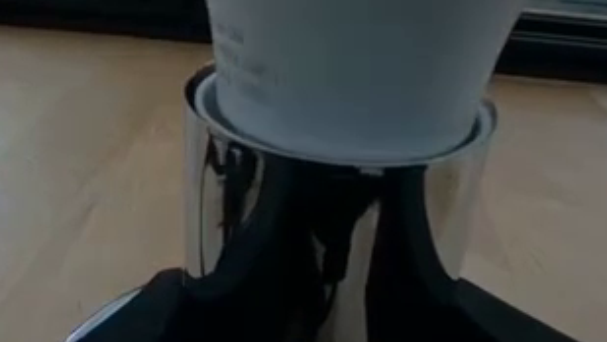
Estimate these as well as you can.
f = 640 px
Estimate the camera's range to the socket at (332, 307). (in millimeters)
89 millimeters

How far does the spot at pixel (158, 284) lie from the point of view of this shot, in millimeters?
99 millimeters

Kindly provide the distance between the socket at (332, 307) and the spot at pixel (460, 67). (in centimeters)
3.6 centimeters

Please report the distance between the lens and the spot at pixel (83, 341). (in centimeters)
7.6 centimeters

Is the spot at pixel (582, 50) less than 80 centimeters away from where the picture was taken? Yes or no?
yes

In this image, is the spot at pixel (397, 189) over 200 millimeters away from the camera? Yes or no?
no

